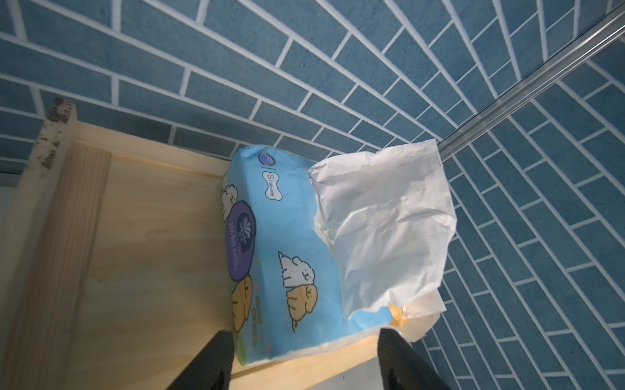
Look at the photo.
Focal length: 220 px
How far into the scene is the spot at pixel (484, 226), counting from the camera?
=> 52.1cm, roughly.
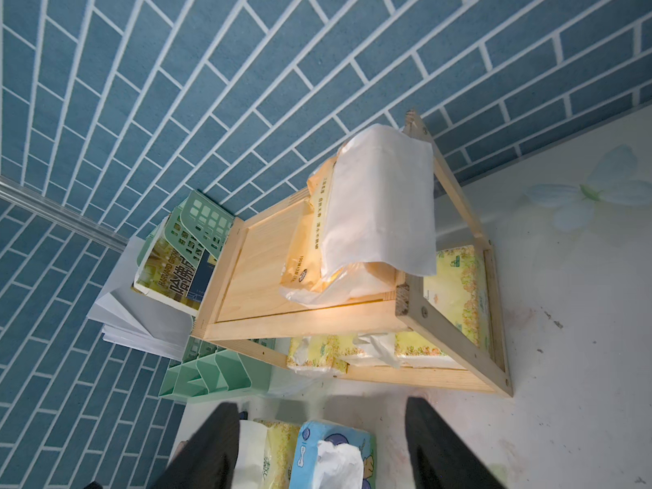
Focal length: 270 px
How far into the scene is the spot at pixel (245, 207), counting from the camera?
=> 61.0cm, roughly.
